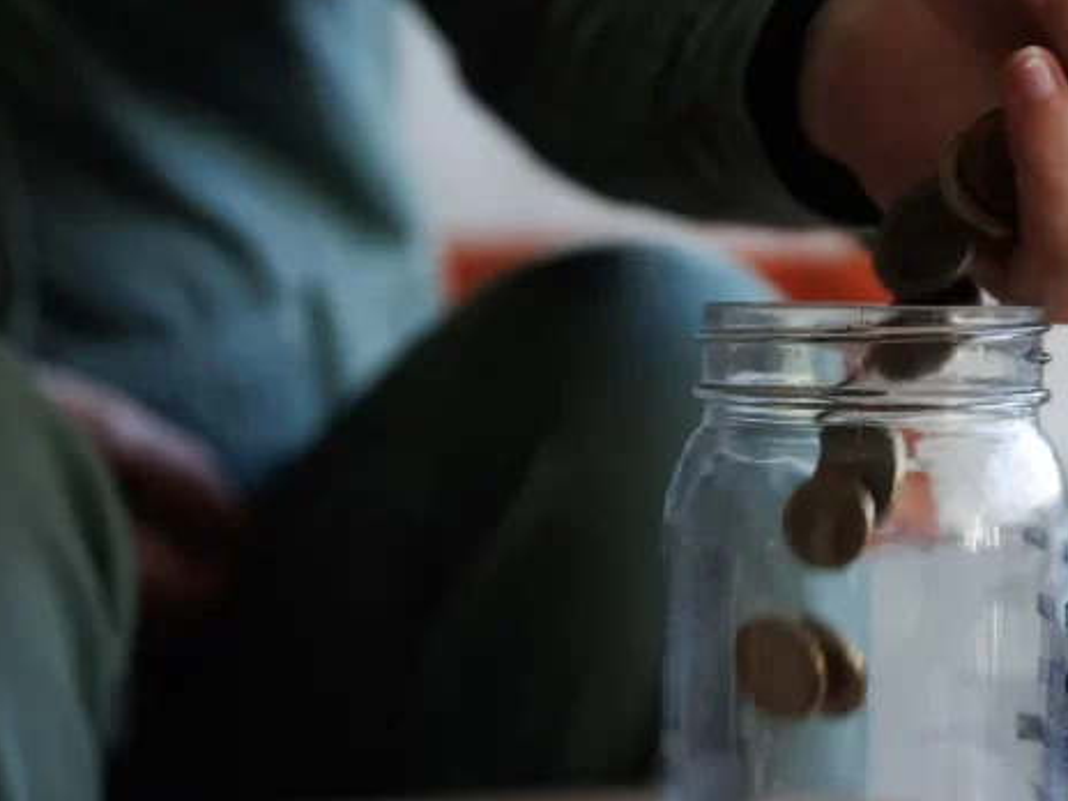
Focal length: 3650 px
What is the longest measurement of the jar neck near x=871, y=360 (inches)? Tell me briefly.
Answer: It comes to about 2.5 inches.
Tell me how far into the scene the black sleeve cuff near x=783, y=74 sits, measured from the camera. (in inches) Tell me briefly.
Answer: About 32.2 inches.
